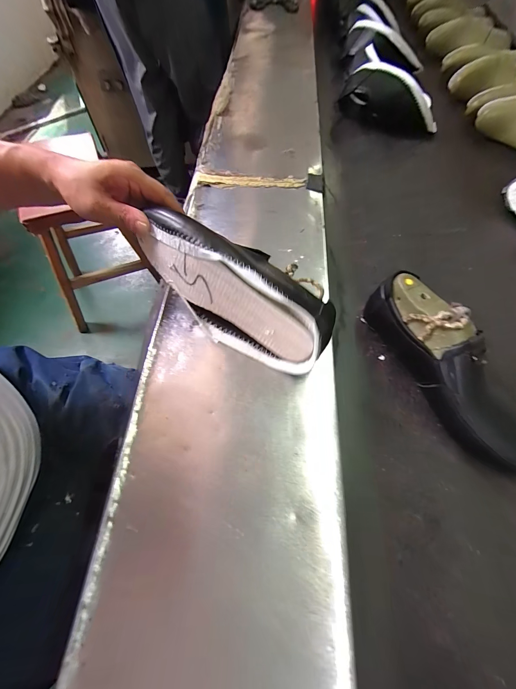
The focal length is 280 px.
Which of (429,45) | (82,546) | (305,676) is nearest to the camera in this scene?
(305,676)

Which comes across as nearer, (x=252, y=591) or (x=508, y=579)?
(x=252, y=591)

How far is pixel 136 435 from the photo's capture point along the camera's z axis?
0.973 feet

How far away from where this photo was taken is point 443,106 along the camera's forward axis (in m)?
0.700

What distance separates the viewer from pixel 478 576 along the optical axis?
28.3 cm

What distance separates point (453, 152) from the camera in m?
0.608

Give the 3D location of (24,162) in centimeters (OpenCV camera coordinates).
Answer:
(-25.1, -19.6, 30.2)

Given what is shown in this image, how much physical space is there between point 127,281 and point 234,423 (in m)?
1.125

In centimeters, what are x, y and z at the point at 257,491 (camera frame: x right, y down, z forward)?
(-0.1, 14.5, 27.7)

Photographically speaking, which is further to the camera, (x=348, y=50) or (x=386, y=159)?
(x=348, y=50)

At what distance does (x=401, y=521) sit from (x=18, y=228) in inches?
71.91

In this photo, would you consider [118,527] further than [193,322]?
No

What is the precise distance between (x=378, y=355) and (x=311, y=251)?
0.181m

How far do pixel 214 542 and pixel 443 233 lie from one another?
0.594 meters

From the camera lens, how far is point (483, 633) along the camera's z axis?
0.262 meters

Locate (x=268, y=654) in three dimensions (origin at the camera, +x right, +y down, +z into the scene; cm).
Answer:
(0.9, 24.8, 22.5)

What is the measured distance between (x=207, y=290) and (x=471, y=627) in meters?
0.414

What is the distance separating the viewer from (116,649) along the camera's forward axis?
22.4 centimetres

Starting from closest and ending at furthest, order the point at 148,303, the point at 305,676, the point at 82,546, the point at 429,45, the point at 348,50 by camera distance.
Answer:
the point at 305,676
the point at 82,546
the point at 348,50
the point at 429,45
the point at 148,303

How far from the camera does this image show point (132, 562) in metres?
0.250

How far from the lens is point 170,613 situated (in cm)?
23.6

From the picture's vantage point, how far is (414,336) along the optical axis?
0.336m
